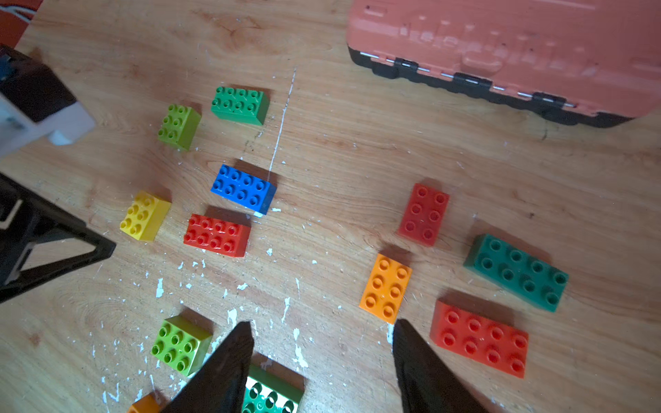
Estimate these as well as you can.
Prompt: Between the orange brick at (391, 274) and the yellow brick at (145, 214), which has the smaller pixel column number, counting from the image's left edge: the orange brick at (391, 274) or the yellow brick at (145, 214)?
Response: The yellow brick.

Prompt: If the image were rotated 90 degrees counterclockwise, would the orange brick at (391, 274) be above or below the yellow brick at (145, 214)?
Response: Above.

